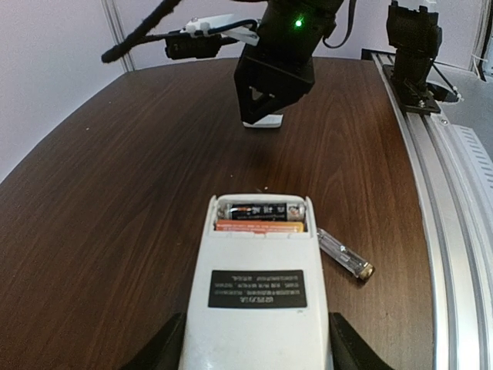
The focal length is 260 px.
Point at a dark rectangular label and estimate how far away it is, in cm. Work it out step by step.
Pixel: (235, 289)
Edge pixels: (209, 289), (304, 288)
Span in pixels = sqrt((304 - 209)**2 + (289 - 288)**2) = 95 px
Real span ~ 3.7 cm
Distance = focal length * real span / span in pixels = 260 * 3.7 / 95 = 10.1 cm
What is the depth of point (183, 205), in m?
0.253
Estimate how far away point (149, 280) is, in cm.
19.7
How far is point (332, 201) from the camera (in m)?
0.232
